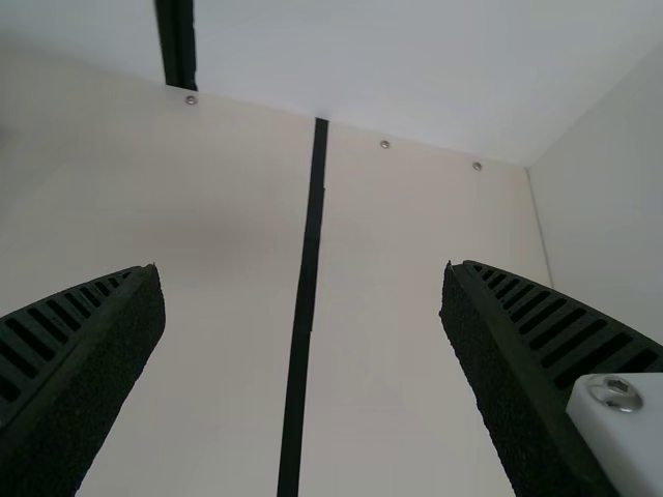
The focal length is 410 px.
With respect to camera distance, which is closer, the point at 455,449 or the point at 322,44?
the point at 455,449

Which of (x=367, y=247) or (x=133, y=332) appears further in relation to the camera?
(x=367, y=247)

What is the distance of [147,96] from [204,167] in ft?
0.410

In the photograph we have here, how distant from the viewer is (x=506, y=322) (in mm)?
86

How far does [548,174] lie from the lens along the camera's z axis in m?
0.560

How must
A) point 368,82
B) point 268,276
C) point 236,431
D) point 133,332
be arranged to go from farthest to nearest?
point 368,82 → point 268,276 → point 236,431 → point 133,332

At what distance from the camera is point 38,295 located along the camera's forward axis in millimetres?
363

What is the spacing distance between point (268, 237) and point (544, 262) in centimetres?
35.8

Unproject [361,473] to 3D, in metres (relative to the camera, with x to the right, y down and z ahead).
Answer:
(0.026, 0.201, 0.359)

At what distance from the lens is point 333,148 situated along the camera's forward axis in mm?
529

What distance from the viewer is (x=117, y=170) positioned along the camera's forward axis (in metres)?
0.440

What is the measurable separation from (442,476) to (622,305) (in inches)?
10.03

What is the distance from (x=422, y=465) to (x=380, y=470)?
4.1cm

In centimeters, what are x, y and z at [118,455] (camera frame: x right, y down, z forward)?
(-17.1, 16.6, 32.2)

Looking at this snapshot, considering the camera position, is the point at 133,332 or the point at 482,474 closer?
the point at 133,332

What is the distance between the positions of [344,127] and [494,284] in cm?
48.2

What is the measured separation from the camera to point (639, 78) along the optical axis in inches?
17.52

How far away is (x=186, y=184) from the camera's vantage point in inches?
17.80

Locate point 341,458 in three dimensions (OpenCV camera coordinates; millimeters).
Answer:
(8, 188, 361)

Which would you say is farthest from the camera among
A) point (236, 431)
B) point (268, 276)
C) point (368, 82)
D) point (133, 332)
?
point (368, 82)

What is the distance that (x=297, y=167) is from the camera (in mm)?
501

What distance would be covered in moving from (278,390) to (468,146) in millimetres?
422

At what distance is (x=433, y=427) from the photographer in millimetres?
394
